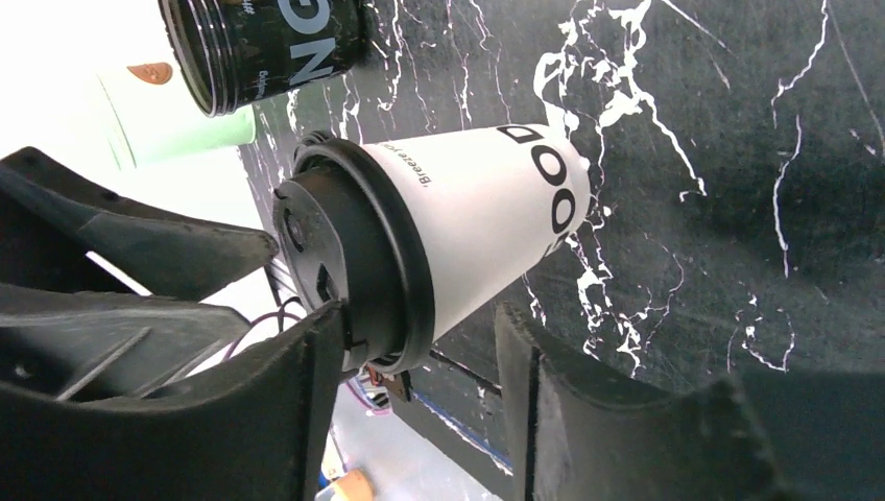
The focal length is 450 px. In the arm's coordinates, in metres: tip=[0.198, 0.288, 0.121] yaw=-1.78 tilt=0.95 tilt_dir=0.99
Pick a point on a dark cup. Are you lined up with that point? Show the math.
Dark cup: pixel (256, 47)
Going straight down, the gripper lands at: (419, 308)
Offset right in the image ~ -0.184 m
Offset up in the image ~ 0.057 m
Image right, in the arm's axes = (cos(yaw), sin(yaw)) = (cos(-1.78), sin(-1.78)) = (-0.208, -0.978)
Image up, in the arm's axes = (-sin(yaw), cos(yaw)) = (0.978, -0.208)
Move = offset right * image right + offset up * image up = -0.184 * (-0.208, -0.978) + 0.057 * (0.978, -0.208) = (0.094, 0.168) m
Target = tip + move = (0.198, 0.288) + (0.094, 0.168) = (0.292, 0.456) m
Length of the move = sqrt(0.094**2 + 0.168**2) = 0.193 m
Lined up (within 0.02 m)? 0.193 >= 0.02, so no
